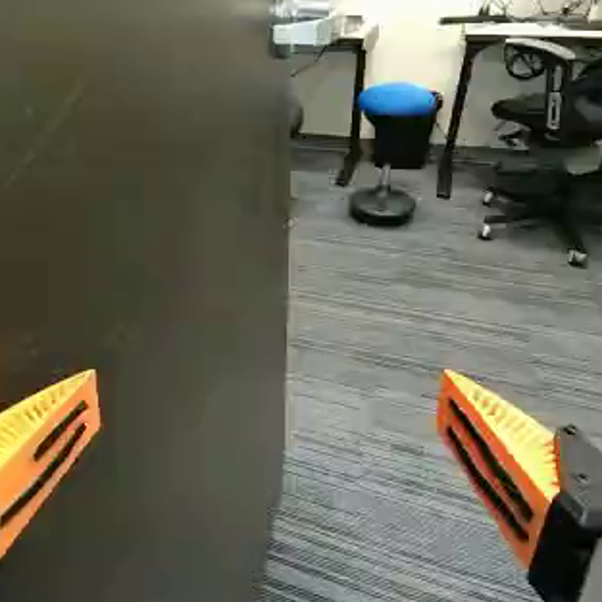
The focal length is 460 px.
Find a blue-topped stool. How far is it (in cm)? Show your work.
Position in the image: (401, 108)
Edges: (390, 226), (401, 84)
Size in the image = sqrt((401 - 390)^2 + (226 - 84)^2) = 142 px
Physical size: about 60.8 cm
Distance = focal length * physical size / size in the image = 460 * 60.8 / 142 = 197.0 cm
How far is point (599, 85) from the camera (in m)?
1.58
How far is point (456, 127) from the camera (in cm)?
251.7
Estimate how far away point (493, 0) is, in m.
2.34
